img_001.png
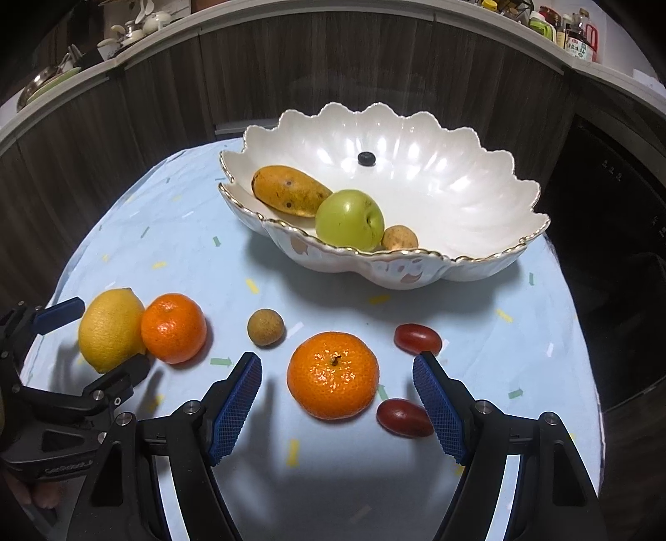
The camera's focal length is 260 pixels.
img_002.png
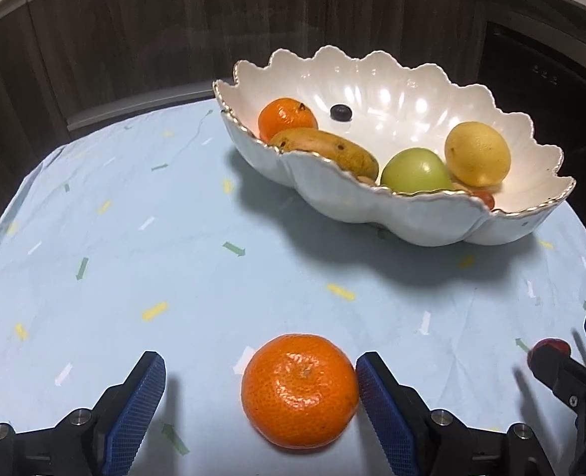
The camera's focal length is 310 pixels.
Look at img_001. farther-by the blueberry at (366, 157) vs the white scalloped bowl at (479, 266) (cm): 14.7
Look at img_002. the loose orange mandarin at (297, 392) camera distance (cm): 9.2
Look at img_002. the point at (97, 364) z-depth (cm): 12.0
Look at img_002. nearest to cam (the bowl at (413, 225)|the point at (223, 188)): bowl at (413, 225)
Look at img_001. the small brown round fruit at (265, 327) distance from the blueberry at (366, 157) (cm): 23.0
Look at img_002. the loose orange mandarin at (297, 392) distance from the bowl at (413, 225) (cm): 9.1
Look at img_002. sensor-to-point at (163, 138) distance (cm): 27.6
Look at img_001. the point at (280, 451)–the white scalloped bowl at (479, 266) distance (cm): 14.7
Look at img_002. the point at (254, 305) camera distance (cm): 15.3
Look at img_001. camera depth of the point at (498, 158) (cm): 21.2
